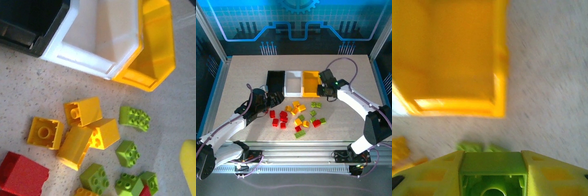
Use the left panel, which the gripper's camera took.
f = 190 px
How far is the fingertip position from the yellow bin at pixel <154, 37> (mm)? About 339 mm
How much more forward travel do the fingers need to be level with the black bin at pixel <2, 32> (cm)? About 11.4 cm
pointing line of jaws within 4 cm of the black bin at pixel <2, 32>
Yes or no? No
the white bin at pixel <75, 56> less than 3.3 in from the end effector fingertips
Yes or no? No
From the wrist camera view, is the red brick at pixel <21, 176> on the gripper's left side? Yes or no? Yes
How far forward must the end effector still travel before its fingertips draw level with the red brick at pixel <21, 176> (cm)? About 4.7 cm
